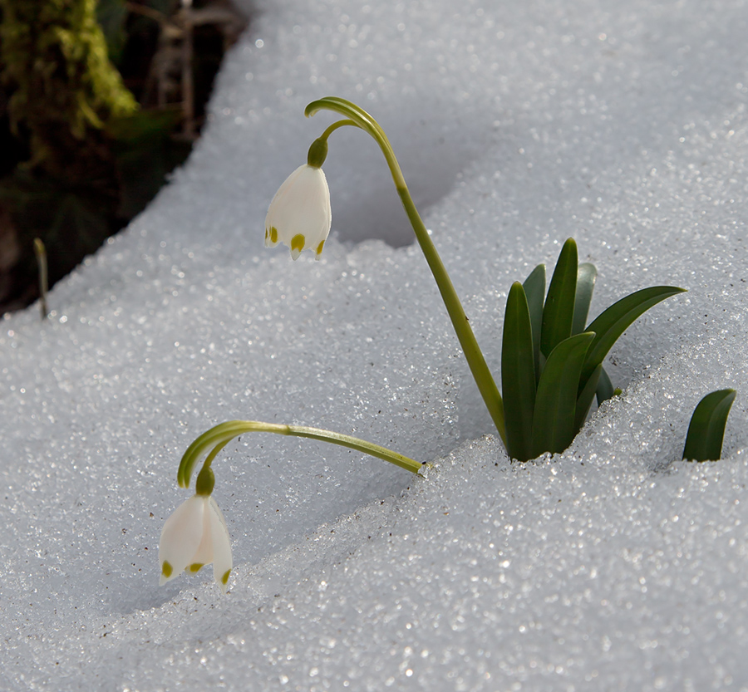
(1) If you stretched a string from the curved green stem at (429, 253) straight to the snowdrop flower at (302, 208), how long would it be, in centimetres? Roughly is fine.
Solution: Estimated: 4 cm.
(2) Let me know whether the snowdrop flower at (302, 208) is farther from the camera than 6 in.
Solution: Yep
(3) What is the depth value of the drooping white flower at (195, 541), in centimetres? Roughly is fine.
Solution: I'd say 28 cm.
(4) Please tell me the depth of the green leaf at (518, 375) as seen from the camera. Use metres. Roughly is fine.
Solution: Estimated at 0.33 m.
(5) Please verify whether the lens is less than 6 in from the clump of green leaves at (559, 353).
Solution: Nope
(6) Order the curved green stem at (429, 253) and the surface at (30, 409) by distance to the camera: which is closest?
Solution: The curved green stem at (429, 253) is the nearer one.
